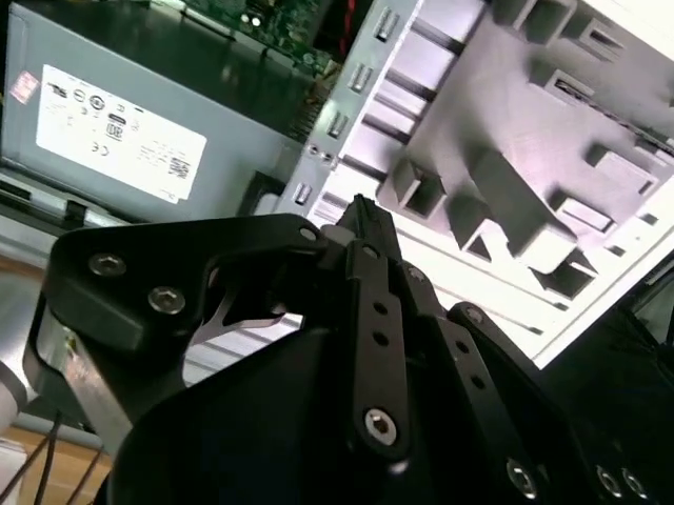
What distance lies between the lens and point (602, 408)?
1.71 m

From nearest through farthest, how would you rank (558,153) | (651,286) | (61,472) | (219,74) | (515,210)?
(515,210), (219,74), (558,153), (61,472), (651,286)

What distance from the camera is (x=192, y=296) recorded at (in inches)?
3.15

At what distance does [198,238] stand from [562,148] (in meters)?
0.35

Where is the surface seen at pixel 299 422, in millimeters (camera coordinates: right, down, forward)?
(-6, 29, 69)

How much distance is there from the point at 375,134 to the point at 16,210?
0.843ft

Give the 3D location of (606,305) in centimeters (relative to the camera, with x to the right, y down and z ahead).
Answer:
(28.9, 6.0, 44.1)

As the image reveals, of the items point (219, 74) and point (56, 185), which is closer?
point (56, 185)

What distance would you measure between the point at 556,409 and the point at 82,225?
23.1 cm

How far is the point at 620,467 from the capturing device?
3.37 inches

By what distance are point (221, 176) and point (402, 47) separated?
19.3cm

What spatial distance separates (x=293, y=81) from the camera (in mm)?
324

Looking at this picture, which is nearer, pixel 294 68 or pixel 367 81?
pixel 367 81

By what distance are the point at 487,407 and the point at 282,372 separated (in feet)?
0.13

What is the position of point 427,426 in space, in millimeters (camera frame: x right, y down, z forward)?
(18, 34, 80)

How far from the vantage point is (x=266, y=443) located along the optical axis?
0.206ft

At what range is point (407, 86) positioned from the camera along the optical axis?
335mm

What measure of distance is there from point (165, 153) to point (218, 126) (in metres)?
0.03

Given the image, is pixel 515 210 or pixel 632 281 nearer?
pixel 515 210

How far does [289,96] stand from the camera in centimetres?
32.0

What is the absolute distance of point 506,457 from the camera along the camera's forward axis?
0.07m

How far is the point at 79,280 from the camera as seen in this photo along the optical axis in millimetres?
72

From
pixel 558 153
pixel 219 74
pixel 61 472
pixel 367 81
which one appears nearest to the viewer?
pixel 367 81
